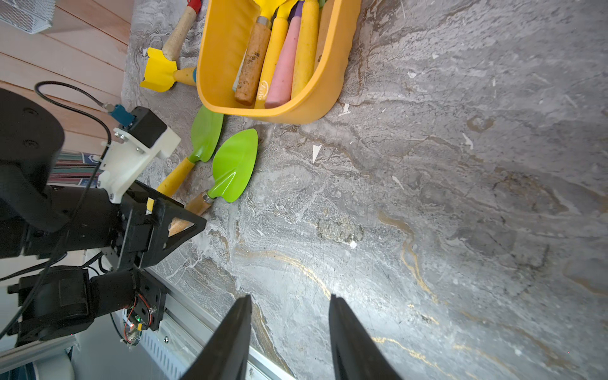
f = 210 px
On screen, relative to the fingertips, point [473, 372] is lower.
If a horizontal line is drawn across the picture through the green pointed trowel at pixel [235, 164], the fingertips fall below it.
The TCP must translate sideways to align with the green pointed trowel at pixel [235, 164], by 7.4 cm left.
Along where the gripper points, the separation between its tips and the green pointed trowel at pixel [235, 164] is 19.4 cm.
